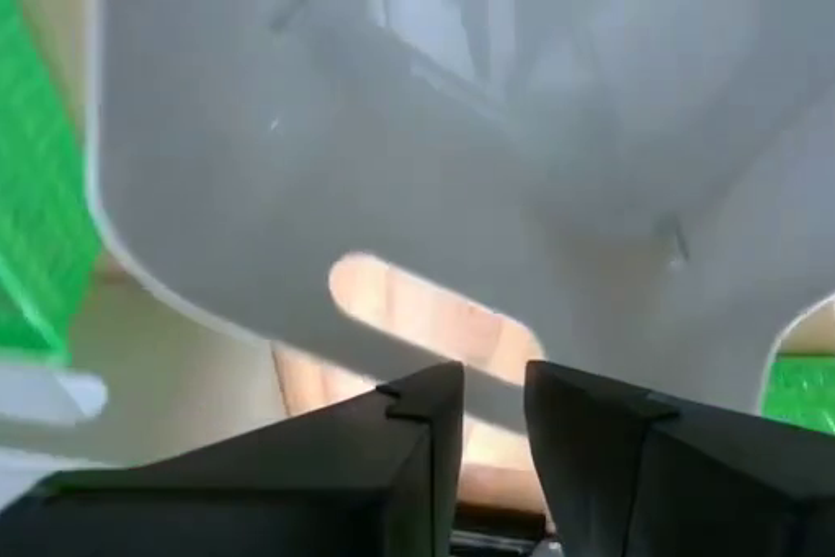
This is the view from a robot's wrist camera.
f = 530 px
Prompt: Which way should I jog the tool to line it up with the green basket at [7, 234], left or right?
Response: Left.

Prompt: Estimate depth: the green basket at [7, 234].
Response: 128 millimeters.

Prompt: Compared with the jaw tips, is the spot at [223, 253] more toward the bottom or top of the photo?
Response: Top.

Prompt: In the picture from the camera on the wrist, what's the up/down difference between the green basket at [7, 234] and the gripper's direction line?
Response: Up 27 millimeters.

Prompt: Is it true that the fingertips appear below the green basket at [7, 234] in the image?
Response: Yes.

